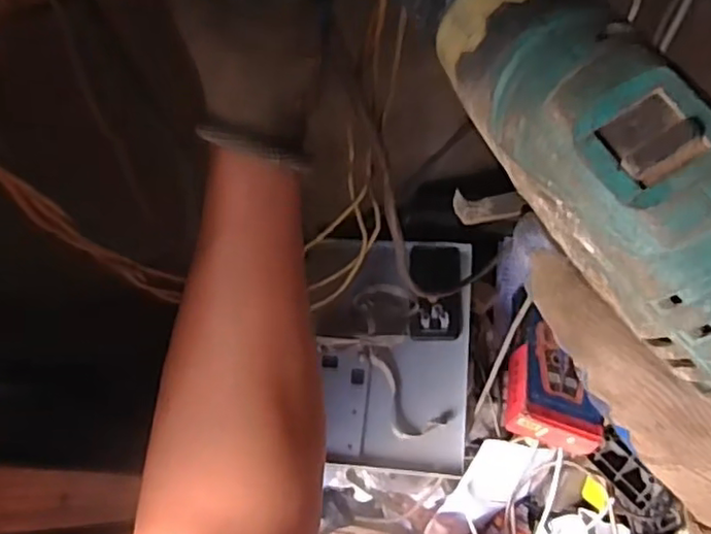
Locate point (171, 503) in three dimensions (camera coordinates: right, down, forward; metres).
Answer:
(-0.088, 0.113, 0.314)

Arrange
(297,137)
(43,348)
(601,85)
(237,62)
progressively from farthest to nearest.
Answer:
1. (43,348)
2. (297,137)
3. (237,62)
4. (601,85)

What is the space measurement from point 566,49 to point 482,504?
103.2 cm

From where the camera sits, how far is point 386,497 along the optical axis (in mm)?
1071

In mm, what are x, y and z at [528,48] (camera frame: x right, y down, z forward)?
(46, -58, 175)

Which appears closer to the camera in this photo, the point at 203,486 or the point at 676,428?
the point at 676,428

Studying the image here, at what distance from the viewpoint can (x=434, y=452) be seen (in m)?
0.921

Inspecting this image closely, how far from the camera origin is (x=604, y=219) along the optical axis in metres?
0.162

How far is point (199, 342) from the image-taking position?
12.62 inches

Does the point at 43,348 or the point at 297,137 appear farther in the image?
the point at 43,348

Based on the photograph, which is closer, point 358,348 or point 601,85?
point 601,85

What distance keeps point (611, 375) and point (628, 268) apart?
0.053 meters

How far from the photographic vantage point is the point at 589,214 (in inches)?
6.51

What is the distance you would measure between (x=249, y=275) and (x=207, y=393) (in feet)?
0.200

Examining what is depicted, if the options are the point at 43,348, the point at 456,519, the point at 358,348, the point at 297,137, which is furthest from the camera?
the point at 43,348

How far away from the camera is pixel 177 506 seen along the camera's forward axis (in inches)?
12.30

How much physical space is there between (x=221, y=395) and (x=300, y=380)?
4.0 cm

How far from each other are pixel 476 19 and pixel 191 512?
9.87 inches

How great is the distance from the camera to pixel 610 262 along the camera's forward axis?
0.540 feet

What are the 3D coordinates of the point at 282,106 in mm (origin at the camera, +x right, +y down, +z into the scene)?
(-33, -72, 294)

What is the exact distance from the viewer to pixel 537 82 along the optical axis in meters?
0.172

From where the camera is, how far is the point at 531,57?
17.5cm

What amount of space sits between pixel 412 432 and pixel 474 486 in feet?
0.718
